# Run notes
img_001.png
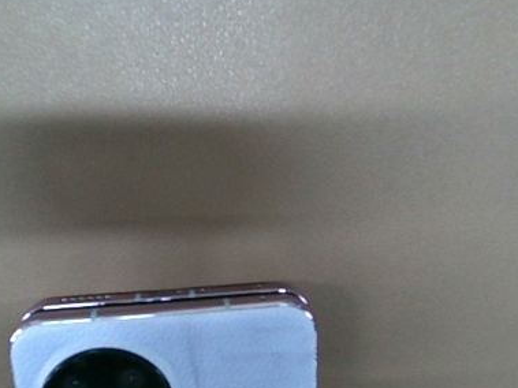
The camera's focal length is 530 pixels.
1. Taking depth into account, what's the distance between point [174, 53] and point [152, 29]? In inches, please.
0.3 inches
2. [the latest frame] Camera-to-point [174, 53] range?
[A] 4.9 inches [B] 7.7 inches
[A]
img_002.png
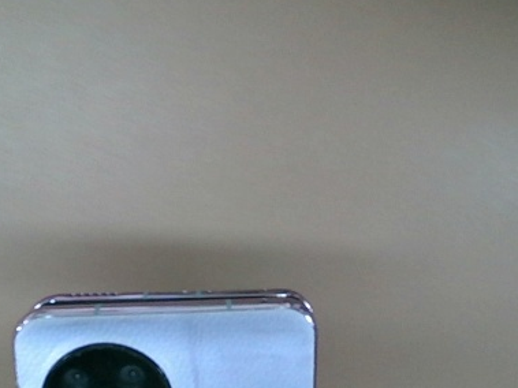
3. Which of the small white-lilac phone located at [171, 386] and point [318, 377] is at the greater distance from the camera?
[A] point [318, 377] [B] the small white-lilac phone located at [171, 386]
[A]
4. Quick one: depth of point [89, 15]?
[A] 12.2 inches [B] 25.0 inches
[A]
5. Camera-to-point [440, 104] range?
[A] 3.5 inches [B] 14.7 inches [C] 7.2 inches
[B]
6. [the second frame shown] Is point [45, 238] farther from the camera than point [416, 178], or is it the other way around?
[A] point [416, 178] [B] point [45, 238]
[A]
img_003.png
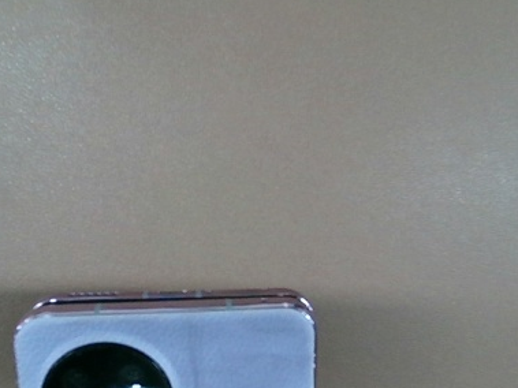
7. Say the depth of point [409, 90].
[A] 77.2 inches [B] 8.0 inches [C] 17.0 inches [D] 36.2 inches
[B]
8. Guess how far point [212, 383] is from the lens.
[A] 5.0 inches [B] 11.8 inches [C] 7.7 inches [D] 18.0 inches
[A]
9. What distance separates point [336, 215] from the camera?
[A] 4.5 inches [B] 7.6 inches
[B]
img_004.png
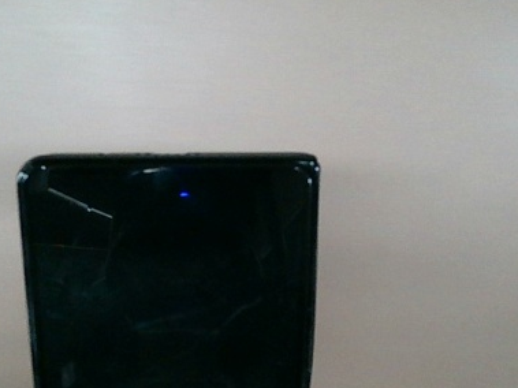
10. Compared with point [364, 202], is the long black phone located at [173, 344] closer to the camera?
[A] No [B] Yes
[B]
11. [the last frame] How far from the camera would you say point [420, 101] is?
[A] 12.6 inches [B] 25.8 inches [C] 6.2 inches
[A]
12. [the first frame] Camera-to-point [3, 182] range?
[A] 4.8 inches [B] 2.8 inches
[A]
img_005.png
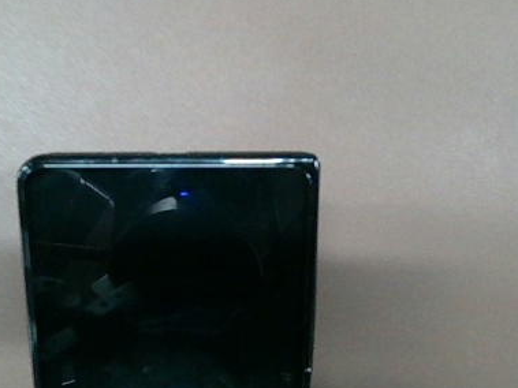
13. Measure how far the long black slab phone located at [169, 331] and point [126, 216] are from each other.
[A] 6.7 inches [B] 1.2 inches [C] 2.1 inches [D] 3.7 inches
[B]
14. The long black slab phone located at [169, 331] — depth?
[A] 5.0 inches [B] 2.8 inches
[A]
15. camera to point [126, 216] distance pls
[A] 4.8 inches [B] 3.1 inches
[A]
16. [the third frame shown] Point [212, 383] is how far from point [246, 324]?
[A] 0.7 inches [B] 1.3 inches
[A]
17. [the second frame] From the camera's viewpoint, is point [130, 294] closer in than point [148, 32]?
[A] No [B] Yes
[B]
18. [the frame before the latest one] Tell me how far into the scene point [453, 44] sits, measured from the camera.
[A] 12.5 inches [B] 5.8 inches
[A]
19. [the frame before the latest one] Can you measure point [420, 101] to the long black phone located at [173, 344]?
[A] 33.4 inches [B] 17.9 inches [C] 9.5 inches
[C]
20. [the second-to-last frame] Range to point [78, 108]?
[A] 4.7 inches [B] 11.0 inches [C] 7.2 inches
[B]
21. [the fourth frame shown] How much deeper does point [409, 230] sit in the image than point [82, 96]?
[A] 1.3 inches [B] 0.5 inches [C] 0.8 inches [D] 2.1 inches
[D]
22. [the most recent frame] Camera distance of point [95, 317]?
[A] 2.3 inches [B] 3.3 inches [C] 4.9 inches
[C]
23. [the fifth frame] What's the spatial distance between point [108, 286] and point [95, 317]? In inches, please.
0.4 inches
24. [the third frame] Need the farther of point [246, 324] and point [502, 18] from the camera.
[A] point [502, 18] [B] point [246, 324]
[A]
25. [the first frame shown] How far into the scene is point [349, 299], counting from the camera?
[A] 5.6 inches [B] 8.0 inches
[A]
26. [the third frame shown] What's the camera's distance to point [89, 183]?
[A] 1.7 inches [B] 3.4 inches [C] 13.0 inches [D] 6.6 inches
[D]
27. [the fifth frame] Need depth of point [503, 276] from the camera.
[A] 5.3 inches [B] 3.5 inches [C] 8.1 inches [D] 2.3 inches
[C]
